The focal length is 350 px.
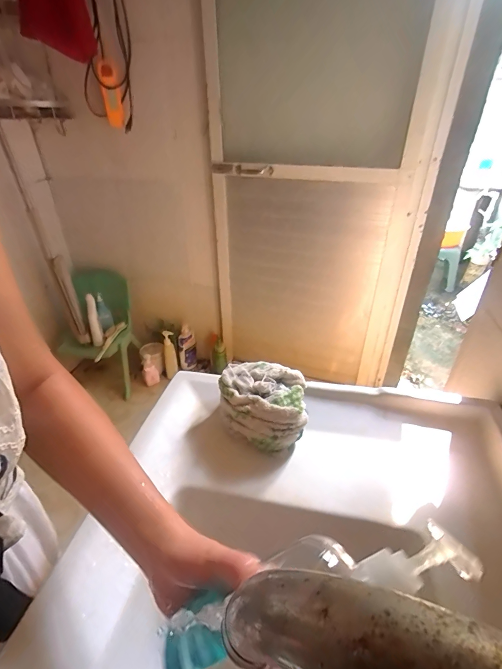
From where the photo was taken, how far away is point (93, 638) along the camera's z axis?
11.59 inches

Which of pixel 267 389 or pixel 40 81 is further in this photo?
pixel 40 81

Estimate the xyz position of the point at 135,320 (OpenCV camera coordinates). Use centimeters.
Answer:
(-59.4, -7.3, 178.5)

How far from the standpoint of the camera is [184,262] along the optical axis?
5.139 feet

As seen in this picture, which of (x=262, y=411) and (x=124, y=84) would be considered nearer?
(x=262, y=411)

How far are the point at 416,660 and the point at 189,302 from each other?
1637 mm

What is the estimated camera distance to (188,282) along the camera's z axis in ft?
5.287

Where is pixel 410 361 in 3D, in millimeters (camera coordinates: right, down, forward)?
(922, 153, 2001)

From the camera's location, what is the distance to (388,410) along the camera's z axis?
0.483 metres

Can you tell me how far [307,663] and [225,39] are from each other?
1.573 metres

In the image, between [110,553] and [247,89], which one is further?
[247,89]

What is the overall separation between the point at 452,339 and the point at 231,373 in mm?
2027

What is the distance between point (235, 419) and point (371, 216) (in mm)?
1001

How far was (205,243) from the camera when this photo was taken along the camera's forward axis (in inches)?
58.03

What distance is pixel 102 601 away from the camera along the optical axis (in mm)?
315

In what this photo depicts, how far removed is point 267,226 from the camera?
1.405 meters

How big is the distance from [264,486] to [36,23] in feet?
4.033

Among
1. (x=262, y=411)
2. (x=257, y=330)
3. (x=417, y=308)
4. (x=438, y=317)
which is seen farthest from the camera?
(x=438, y=317)

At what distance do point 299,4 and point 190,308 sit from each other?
3.784 feet

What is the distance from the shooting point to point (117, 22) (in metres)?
1.132

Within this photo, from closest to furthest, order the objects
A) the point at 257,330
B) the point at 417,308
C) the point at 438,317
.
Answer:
the point at 417,308 < the point at 257,330 < the point at 438,317

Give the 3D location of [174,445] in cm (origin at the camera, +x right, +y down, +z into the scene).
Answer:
(-10.1, 14.7, 45.8)

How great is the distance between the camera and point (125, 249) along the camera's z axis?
1.662m
